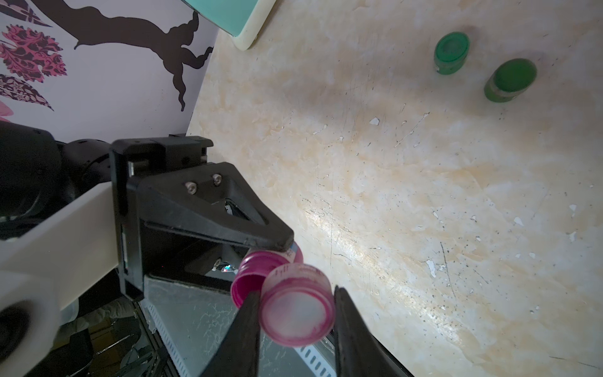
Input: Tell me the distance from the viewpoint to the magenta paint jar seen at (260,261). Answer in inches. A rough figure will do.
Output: 4 in
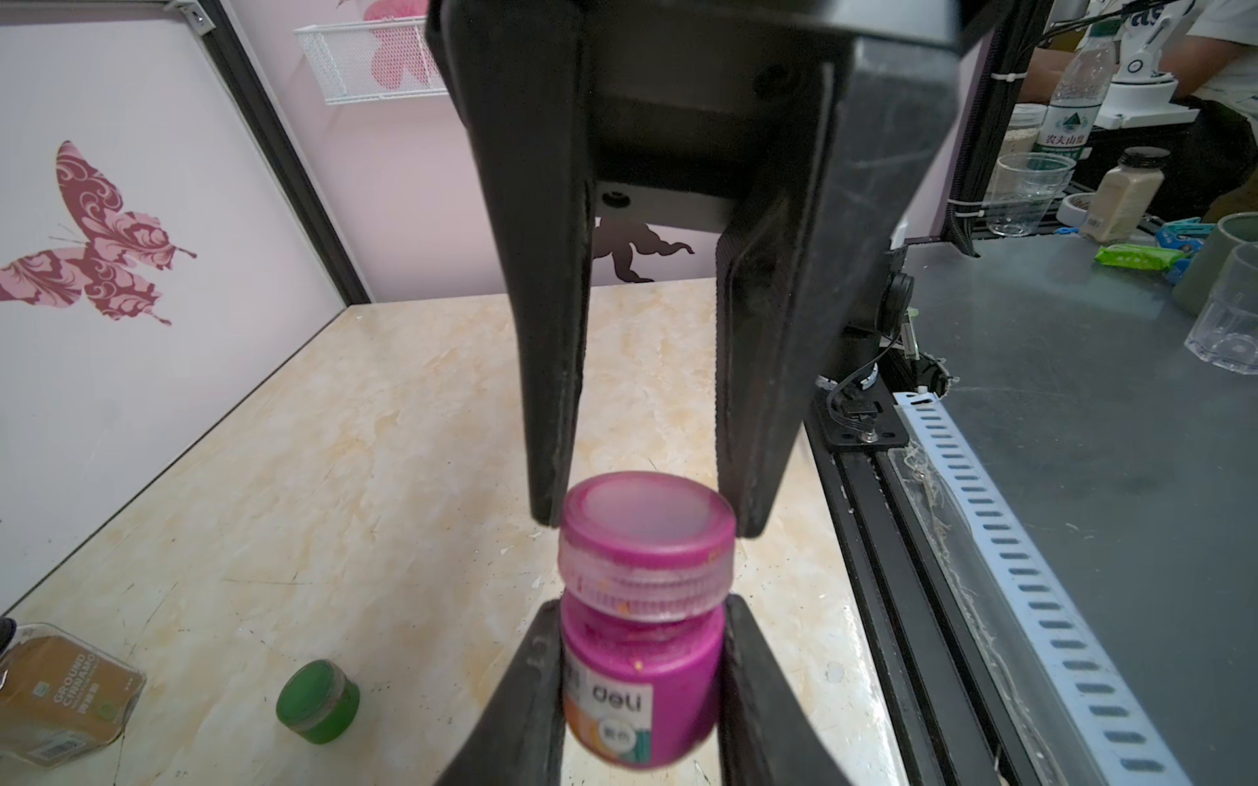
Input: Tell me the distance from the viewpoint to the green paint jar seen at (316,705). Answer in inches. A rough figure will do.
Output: 10 in
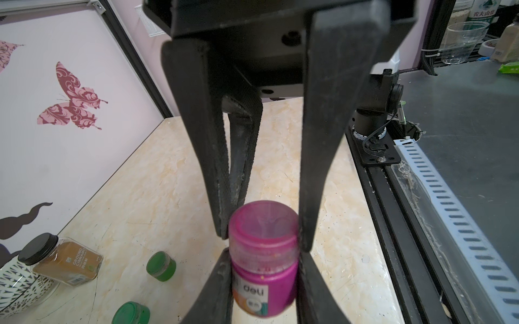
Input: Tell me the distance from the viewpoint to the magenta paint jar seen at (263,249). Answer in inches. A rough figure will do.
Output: 3 in
